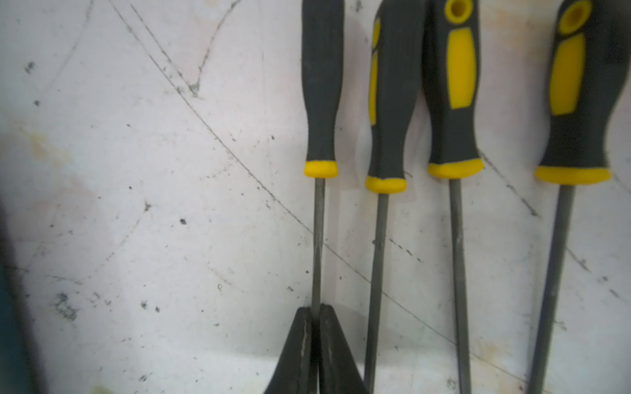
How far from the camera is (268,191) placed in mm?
94

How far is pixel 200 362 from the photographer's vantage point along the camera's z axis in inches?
4.06

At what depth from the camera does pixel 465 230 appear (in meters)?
0.092

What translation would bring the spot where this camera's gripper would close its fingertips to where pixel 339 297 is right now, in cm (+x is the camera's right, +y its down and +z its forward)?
(1.1, -0.8, 0.2)

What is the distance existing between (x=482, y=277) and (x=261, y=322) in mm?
98

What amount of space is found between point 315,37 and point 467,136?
0.200ft

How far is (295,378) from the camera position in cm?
6.1

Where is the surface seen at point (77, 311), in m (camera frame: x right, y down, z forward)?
(-0.111, 0.052, 0.104)

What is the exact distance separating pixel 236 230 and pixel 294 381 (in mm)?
56

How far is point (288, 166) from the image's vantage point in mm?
93

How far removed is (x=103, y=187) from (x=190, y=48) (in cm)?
6.8

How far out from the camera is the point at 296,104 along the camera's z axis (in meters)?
0.090

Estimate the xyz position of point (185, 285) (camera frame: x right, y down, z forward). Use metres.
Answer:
(-0.057, 0.039, 0.100)

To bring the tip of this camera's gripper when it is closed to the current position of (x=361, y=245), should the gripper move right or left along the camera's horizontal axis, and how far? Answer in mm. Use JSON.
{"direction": "right", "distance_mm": 20}

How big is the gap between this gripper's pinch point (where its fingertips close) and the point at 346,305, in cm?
1.5

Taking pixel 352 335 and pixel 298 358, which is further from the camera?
pixel 352 335

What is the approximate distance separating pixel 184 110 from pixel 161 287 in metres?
0.074

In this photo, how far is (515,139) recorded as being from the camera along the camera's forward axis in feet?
0.287

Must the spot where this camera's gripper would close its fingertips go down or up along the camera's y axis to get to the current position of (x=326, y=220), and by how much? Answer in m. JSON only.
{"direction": "up", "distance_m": 0.040}

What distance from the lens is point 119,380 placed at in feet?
0.348

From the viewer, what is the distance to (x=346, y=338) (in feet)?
0.242

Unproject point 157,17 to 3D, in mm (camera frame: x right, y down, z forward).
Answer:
(-63, -66, 89)
